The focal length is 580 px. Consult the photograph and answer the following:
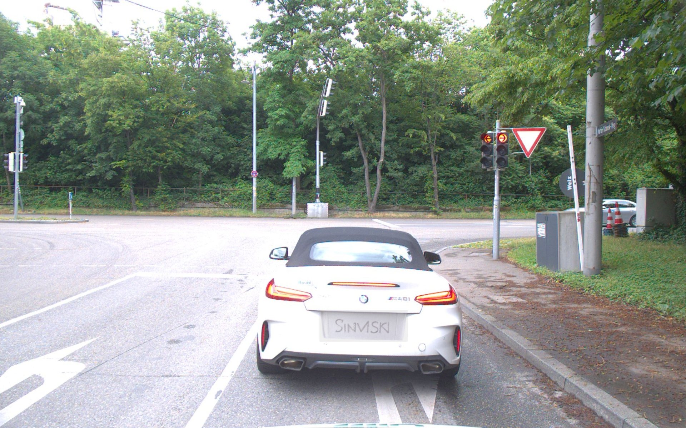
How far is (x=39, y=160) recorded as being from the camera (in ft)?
148

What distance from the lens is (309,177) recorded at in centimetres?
4362

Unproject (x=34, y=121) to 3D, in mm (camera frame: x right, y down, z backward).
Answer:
(-20598, -5596, -37805)

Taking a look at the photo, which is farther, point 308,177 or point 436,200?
point 308,177

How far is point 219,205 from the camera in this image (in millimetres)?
40452

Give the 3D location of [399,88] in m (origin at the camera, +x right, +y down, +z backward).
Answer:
(3.61, -8.17, -40.65)

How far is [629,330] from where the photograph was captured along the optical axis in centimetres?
678

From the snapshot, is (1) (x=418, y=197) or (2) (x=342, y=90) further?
(1) (x=418, y=197)

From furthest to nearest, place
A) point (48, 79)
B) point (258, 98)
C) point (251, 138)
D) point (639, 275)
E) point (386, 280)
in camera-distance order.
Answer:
1. point (251, 138)
2. point (258, 98)
3. point (48, 79)
4. point (639, 275)
5. point (386, 280)

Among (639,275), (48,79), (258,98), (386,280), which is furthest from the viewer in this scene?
(258,98)

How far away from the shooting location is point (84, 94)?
36.6 metres

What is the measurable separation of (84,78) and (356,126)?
18914 millimetres

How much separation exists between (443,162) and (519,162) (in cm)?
562

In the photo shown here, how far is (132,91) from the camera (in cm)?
3809

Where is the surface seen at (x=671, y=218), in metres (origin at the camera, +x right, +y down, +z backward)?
(10.96, 0.27, -19.60)

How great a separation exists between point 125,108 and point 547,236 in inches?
1177

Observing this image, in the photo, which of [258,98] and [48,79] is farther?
[258,98]

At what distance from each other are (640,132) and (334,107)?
91.7ft

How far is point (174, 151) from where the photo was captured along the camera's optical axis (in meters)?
40.5

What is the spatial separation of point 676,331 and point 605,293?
2.87 metres

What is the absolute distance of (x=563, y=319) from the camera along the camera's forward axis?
25.0 ft

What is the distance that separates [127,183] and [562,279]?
111ft

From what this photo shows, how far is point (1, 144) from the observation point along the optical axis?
40.3 metres
